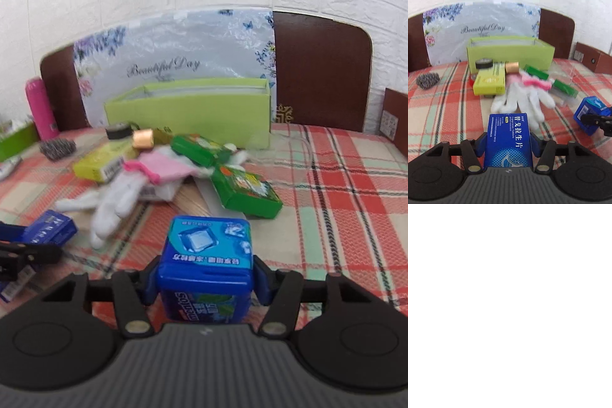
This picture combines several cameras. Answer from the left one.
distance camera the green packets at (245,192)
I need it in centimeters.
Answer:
21.5cm
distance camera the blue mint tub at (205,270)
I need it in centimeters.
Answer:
10.7cm
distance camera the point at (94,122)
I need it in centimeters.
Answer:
56.2cm
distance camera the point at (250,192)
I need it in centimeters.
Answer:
21.9cm
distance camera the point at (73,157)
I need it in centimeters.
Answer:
41.1cm
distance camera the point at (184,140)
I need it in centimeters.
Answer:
28.6cm
